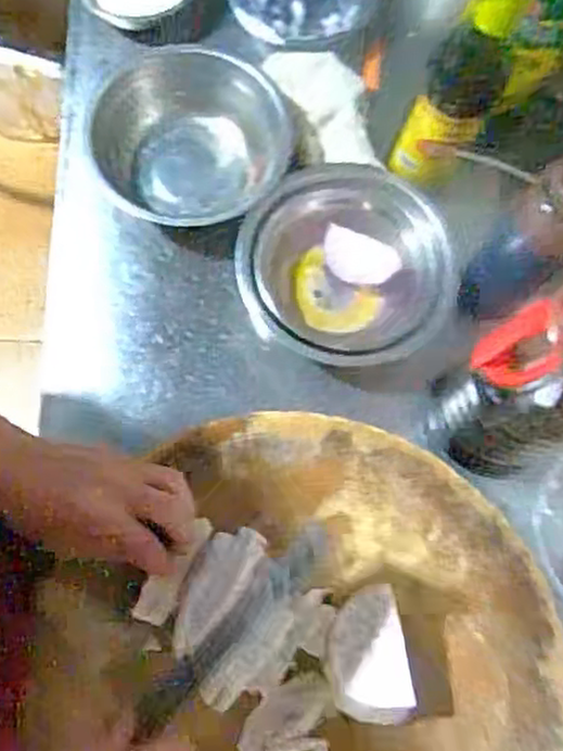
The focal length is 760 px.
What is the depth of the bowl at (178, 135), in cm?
70.9
